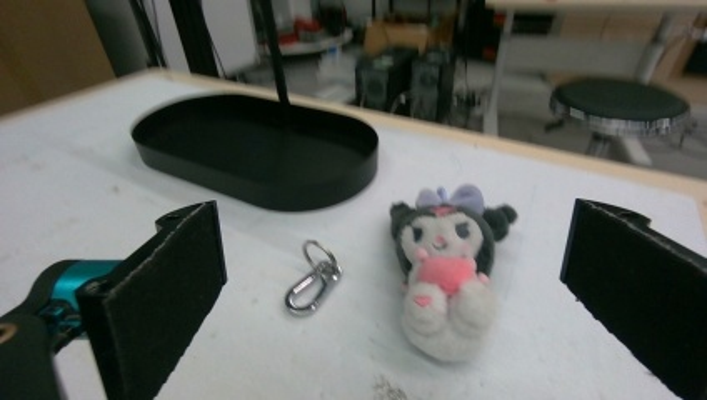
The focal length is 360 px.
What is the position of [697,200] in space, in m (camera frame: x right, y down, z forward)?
(0.297, 0.001, 0.310)

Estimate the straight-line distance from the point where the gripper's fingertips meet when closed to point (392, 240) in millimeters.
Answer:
182

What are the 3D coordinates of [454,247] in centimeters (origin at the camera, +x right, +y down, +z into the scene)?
(6.0, 2.9, 21.6)

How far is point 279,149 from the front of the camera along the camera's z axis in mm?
414

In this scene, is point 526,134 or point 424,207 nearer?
point 424,207

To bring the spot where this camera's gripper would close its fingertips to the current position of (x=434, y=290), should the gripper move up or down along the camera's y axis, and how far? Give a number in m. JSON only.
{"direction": "down", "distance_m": 0.041}

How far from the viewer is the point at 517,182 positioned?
0.348 metres

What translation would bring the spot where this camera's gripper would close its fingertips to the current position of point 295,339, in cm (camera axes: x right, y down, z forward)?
(-4.4, 8.0, 11.1)

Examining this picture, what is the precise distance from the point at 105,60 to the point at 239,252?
2040 mm

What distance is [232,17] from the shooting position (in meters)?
2.366

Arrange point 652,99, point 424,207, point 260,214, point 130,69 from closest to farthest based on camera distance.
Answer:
point 424,207 → point 260,214 → point 652,99 → point 130,69

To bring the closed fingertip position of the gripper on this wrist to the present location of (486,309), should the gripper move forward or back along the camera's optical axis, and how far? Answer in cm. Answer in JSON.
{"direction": "forward", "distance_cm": 6.7}

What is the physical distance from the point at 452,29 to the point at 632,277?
9.703 feet

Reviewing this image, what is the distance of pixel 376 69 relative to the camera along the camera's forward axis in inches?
63.71

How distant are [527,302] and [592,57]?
5.730ft

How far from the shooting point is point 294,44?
2853mm

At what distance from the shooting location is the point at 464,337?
0.612 ft

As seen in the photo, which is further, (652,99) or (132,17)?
(132,17)

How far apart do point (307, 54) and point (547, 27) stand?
5.968 ft

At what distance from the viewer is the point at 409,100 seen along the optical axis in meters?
1.815

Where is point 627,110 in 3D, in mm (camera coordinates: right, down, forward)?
(734, -237, 961)

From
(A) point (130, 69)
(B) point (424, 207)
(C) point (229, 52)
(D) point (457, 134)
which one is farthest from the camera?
(C) point (229, 52)

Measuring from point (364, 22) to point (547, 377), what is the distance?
3.402 m

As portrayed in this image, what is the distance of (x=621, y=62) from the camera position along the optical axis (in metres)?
1.516

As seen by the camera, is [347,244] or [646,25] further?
[646,25]

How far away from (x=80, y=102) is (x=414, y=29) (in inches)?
86.08

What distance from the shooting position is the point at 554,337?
0.711ft
